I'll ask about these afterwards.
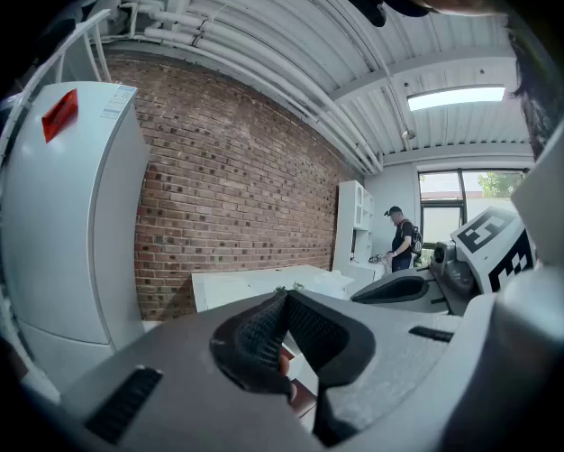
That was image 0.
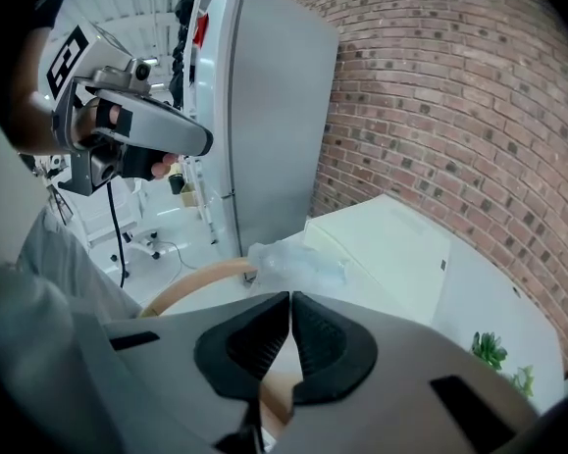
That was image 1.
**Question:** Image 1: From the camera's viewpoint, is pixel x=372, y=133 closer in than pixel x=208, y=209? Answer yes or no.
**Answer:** Yes

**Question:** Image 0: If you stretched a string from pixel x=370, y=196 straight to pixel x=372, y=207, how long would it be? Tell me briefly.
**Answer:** Estimated: 0.24 m.

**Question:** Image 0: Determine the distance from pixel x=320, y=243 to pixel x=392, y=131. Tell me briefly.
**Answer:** approx 2.41 m

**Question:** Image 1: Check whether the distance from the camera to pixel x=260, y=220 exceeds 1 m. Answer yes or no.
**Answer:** No

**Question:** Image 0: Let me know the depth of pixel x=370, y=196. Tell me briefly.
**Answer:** Roughly 2.34 m.

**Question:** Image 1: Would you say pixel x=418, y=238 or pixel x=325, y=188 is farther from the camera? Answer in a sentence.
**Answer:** I'd go with pixel x=325, y=188.

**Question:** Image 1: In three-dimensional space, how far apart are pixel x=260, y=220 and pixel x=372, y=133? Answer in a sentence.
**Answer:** It's about 0.71 m.

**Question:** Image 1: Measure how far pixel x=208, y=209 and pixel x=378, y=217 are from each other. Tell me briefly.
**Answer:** About 1.09 m apart.

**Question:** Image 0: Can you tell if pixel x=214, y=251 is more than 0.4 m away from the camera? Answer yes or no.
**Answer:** Yes

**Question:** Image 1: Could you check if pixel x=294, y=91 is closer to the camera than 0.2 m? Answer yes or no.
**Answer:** No

